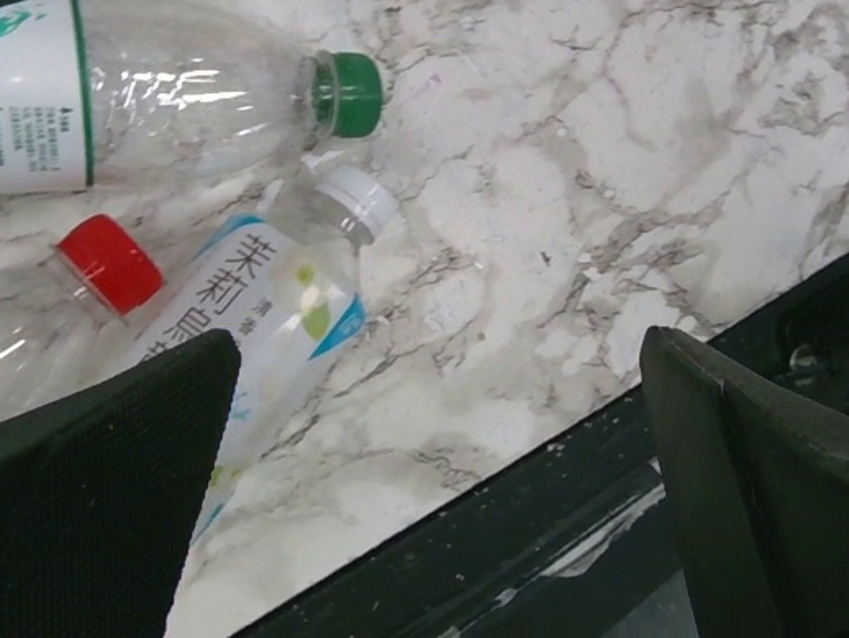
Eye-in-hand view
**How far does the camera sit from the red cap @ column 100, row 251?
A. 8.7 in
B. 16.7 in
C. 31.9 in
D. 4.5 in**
A.

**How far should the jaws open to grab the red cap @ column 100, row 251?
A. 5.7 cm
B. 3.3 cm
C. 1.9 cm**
C.

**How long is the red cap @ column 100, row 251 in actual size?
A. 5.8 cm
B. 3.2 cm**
B.

